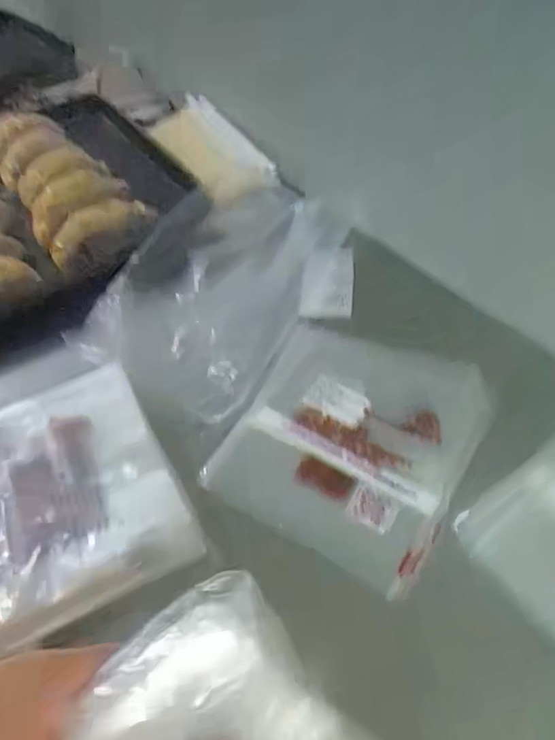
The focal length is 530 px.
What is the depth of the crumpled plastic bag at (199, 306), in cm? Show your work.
Opposite edges: (279, 188), (145, 396)
Real size ≈ 26.0 cm
Size in the image = sqrt((279 - 145)^2 + (396 - 188)^2) = 247 px
Depth = focal length * real size / size in the image = 530 * 26.0 / 247 = 55.8 cm
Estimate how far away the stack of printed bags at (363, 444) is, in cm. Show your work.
Opposite edges: (472, 365), (348, 573)
Real size ≈ 20.4 cm
Size in the image = sqrt((472 - 348)^2 + (573 - 365)^2) = 242 px
Depth = focal length * real size / size in the image = 530 * 20.4 / 242 = 44.7 cm
